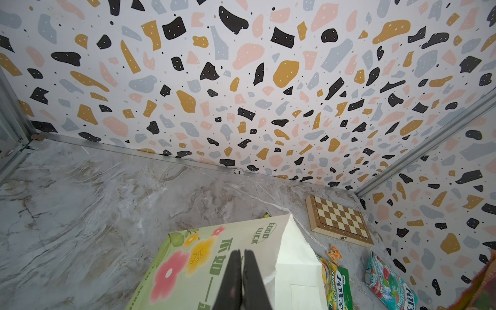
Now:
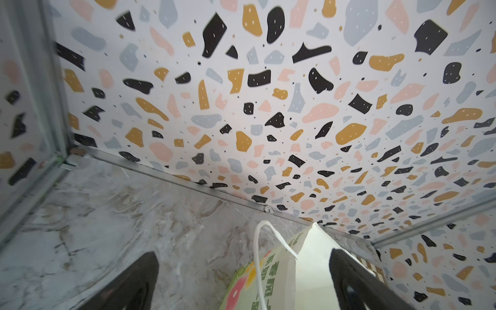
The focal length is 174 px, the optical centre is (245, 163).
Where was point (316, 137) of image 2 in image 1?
[254, 83]
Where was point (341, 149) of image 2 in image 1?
[284, 92]
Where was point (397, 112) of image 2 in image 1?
[323, 40]
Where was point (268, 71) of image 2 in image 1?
[179, 18]
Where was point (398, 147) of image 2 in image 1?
[340, 80]
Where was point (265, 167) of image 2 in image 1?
[219, 126]
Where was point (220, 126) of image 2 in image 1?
[159, 89]
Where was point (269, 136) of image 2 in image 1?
[209, 91]
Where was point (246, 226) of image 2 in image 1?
[212, 185]
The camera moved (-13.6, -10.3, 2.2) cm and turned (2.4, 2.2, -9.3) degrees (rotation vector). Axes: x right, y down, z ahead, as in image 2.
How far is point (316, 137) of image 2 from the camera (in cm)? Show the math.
Same point in image 1: (254, 83)
Lens distortion: small, but non-square pixels can throw off triangulation
Estimated depth ≈ 41.8 cm
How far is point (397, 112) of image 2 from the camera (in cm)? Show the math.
Same point in image 1: (323, 40)
Lens distortion: small, but non-square pixels can throw off triangulation
Estimated depth ≈ 37.6 cm
